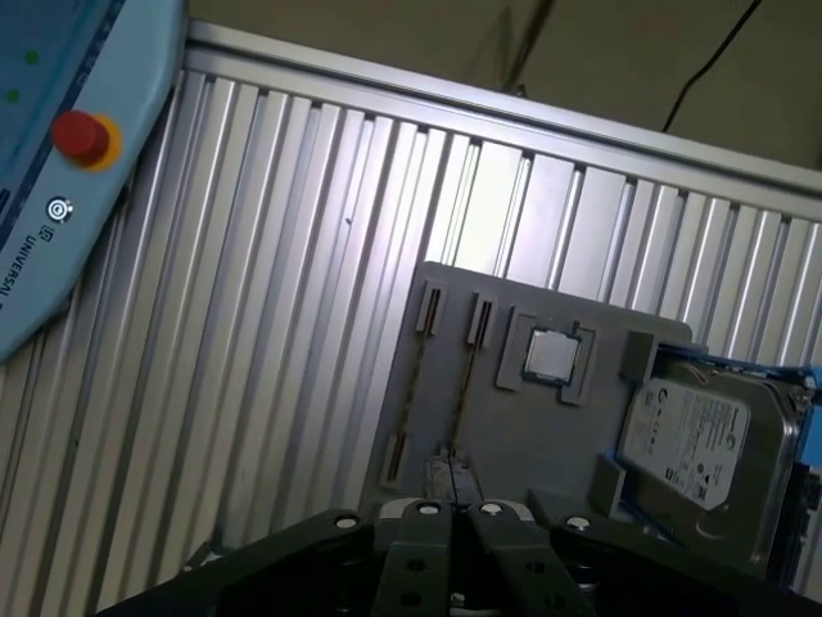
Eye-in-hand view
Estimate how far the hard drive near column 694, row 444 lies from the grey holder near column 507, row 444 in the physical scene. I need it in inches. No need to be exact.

~5 in

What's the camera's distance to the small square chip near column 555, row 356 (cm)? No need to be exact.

~35 cm

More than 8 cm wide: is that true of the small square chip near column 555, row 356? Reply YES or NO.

NO

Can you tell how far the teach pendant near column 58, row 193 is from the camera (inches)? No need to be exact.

~13 in

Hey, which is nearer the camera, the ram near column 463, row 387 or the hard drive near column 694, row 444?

the hard drive

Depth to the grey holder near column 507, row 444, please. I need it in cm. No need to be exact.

~37 cm

